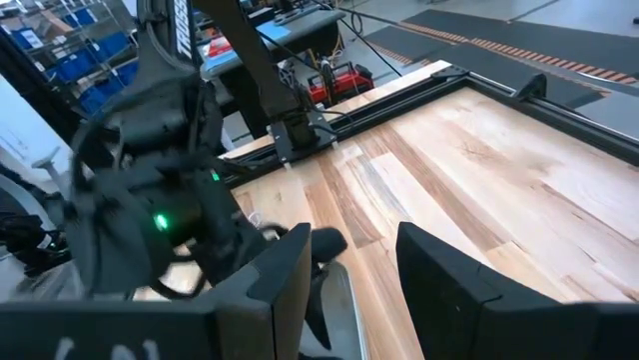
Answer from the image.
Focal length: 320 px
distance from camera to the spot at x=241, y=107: 105.5 centimeters
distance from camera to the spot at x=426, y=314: 8.1 centimeters
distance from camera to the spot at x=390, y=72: 317.4 centimeters
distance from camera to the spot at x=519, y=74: 244.9 centimeters
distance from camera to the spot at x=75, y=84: 367.0 centimeters
